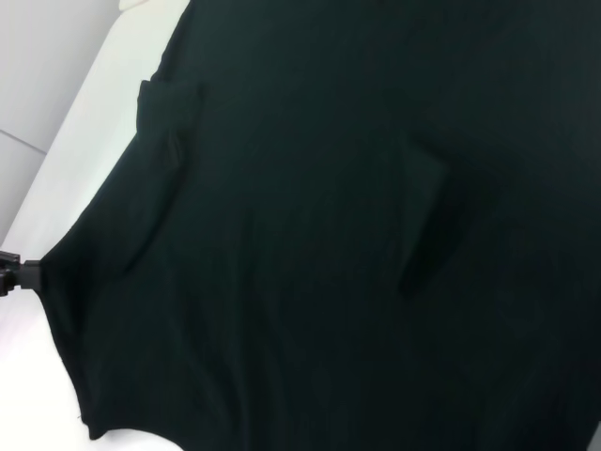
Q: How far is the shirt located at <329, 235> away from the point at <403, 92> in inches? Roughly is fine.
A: Best guess: 4 in.
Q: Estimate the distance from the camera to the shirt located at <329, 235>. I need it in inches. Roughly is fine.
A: Around 13 in.
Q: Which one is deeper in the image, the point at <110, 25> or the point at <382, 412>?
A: Looks like the point at <110, 25>.
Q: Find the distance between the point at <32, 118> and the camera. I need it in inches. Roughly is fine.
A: The depth is 32 in.
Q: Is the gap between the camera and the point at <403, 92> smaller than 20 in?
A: yep
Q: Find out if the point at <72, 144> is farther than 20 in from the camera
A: yep
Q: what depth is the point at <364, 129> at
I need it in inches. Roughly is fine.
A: The point at <364, 129> sits about 13 in away.
